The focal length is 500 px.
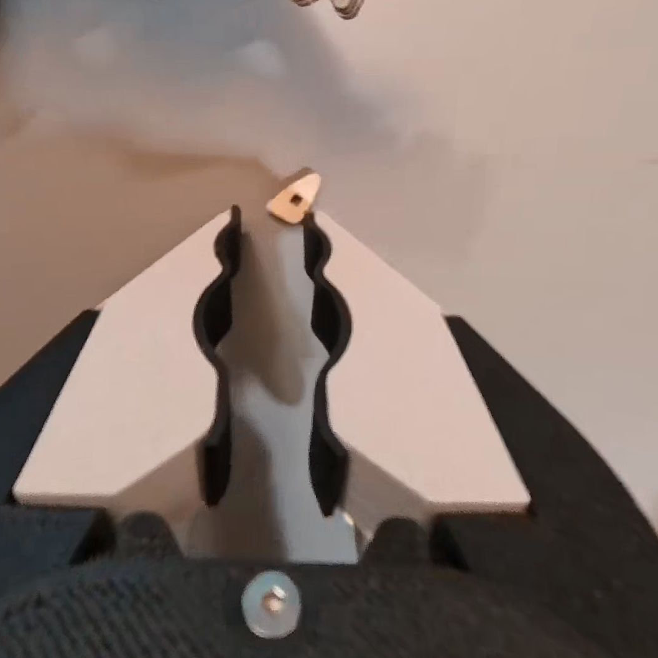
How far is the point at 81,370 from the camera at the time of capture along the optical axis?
79mm

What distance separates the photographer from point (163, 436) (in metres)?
0.071

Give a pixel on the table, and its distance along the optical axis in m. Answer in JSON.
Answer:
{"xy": [582, 113], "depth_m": 0.149}

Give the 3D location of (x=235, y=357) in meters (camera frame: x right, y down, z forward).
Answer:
(-0.030, 0.008, 0.157)

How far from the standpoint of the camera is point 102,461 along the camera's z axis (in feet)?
0.221

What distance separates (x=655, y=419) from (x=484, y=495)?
10.7 cm

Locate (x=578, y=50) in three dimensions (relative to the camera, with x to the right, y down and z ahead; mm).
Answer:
(74, -84, 149)

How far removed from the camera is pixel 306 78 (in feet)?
0.499

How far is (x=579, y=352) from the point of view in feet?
0.500

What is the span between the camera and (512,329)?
15.3cm

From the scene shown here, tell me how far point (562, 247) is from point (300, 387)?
0.286 feet

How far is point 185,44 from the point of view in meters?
0.153

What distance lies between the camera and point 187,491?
7.3 centimetres
